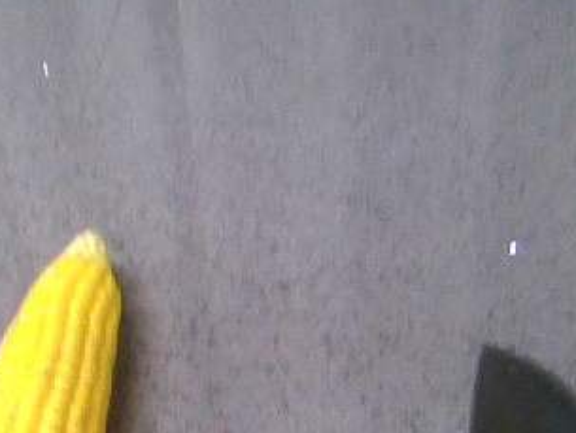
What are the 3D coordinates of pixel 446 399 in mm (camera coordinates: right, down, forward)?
(61, 71, 375)

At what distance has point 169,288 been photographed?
429 mm

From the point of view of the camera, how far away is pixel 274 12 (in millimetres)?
656

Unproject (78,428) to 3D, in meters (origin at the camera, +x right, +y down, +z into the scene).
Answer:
(-0.072, 0.073, 0.316)

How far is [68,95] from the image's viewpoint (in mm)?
574

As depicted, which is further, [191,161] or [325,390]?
[191,161]

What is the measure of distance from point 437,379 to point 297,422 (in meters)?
0.060

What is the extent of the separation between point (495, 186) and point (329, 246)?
0.094 m

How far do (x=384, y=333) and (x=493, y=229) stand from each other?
88mm

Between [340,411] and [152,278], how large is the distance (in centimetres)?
11.5

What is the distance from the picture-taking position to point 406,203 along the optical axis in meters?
0.476

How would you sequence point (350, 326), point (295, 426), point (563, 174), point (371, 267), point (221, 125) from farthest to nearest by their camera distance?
point (221, 125) → point (563, 174) → point (371, 267) → point (350, 326) → point (295, 426)

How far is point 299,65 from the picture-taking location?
1.941 ft

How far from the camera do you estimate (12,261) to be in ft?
1.462

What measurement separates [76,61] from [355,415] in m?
0.344

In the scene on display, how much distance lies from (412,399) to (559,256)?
0.111 meters

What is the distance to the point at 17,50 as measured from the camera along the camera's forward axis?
2.055ft

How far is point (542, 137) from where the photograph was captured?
0.518 meters

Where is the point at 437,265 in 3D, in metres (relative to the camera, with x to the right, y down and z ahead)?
(0.067, 0.022, 0.438)

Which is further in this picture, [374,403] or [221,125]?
[221,125]

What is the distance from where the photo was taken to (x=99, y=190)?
0.493 m

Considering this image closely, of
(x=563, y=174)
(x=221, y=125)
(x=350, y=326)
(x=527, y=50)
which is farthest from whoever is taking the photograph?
(x=527, y=50)

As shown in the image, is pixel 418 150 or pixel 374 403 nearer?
pixel 374 403
